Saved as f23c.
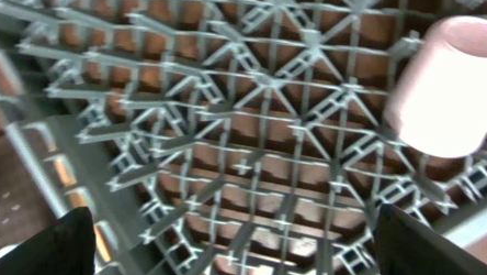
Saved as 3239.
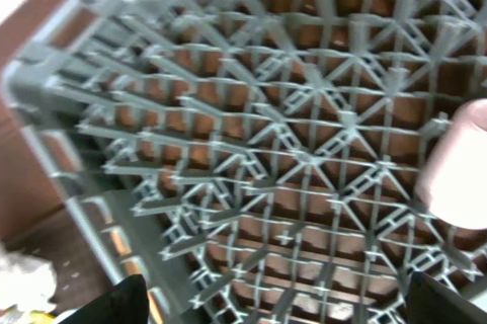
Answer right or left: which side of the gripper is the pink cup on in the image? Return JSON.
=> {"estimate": "right"}
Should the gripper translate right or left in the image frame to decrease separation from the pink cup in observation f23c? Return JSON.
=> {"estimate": "right"}
